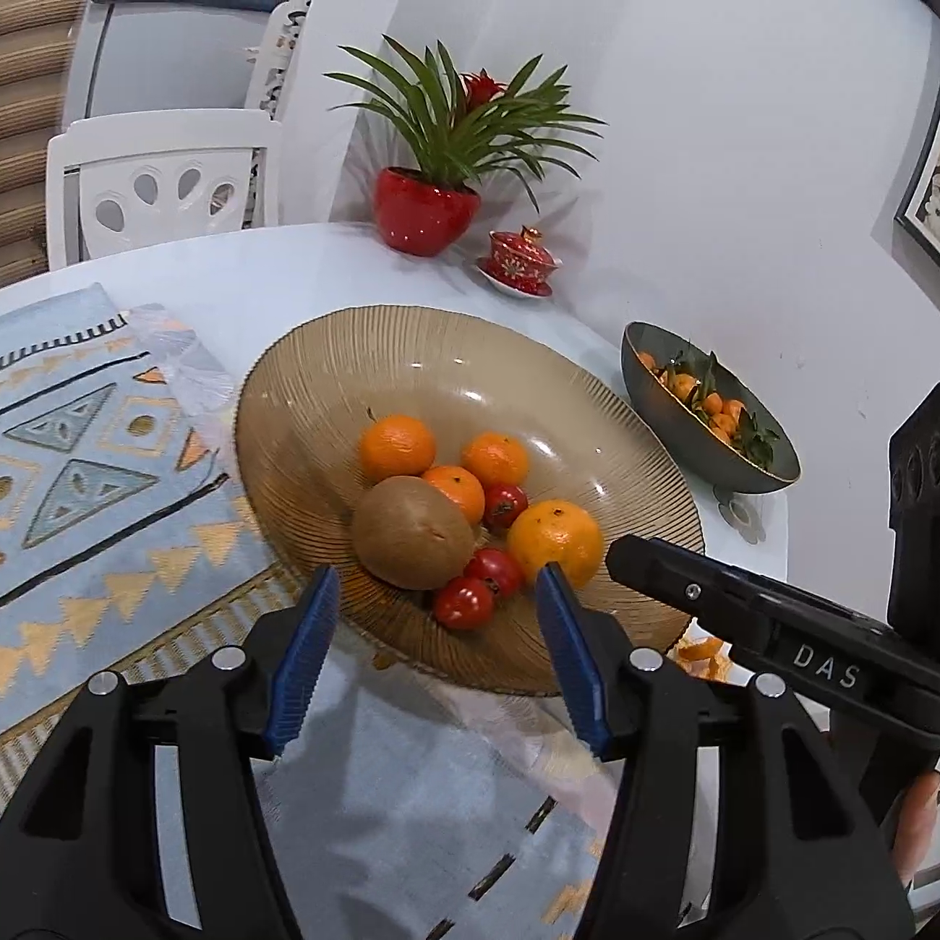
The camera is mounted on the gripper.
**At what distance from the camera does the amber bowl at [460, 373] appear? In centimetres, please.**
~33 centimetres

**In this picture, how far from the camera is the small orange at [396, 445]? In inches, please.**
~10 inches

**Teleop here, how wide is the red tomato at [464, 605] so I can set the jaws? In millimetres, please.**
~29 millimetres

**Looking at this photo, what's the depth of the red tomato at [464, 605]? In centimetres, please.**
~21 centimetres

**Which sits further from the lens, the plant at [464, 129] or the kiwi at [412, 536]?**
the plant

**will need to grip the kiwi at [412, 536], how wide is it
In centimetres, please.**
~6 centimetres

